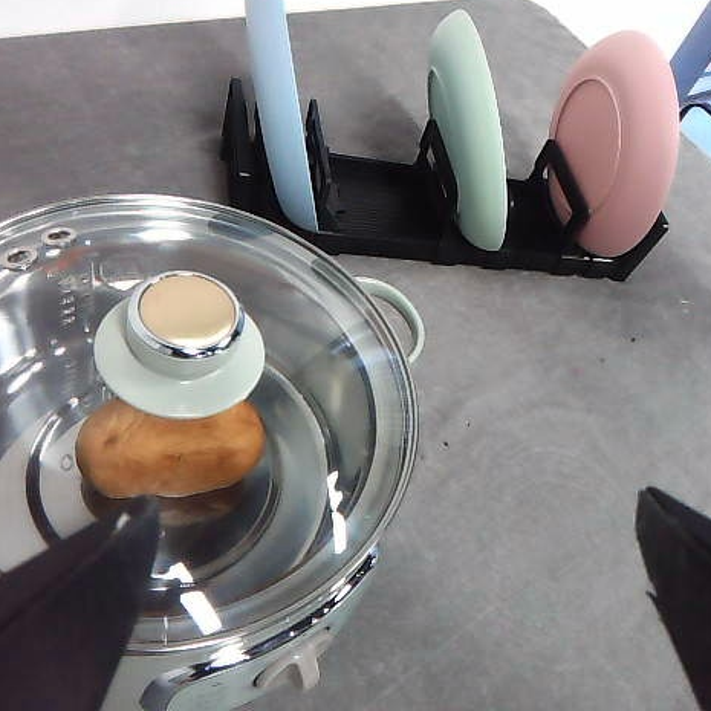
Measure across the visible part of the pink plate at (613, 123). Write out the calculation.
Actual span ~ 19.4 cm
Edge pixels: (614, 34), (614, 254)
Apparent span = 254 - 34 = 220 px
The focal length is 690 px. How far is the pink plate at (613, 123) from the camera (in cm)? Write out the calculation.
Depth = focal length * actual span / apparent span = 690 * 19.4 / 220 = 60.8 cm
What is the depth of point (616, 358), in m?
0.659
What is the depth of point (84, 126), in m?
0.611
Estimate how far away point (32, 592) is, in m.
0.089
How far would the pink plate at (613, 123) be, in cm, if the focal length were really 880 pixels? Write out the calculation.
Depth = focal length * actual span / apparent span = 880 * 19.4 / 220 = 77.6 cm
